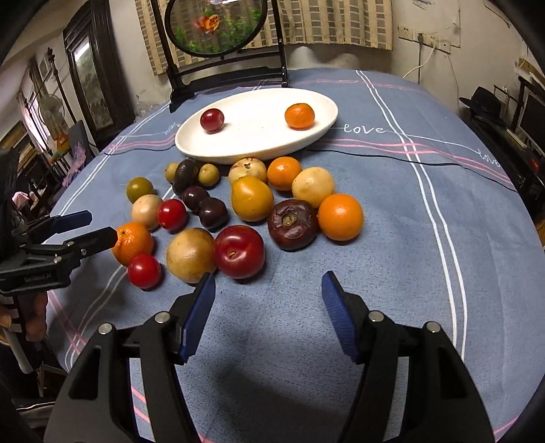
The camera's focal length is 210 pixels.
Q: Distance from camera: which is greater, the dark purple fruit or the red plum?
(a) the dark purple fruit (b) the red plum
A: b
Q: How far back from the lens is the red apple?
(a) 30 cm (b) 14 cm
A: b
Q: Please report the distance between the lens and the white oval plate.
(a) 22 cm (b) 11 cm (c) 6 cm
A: a
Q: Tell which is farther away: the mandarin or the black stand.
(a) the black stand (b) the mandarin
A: a
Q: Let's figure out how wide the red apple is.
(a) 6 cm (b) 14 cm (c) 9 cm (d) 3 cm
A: d
